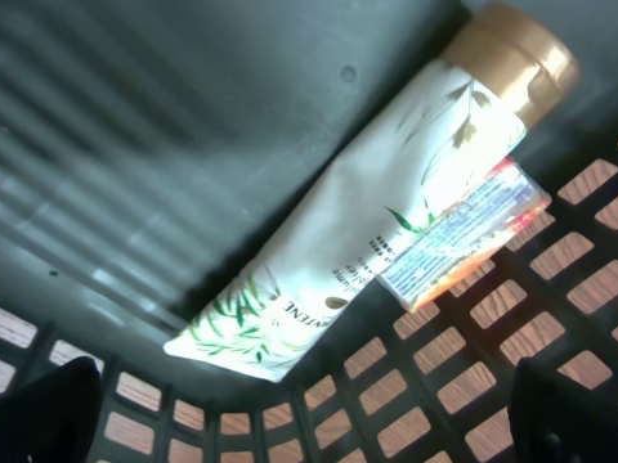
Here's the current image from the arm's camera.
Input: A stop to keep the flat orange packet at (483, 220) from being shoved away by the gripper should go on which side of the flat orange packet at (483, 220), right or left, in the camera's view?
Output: right
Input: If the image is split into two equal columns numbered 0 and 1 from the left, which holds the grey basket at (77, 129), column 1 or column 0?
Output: column 0
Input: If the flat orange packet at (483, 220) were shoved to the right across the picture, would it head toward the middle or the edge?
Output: the edge
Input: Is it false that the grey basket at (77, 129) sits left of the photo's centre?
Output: no
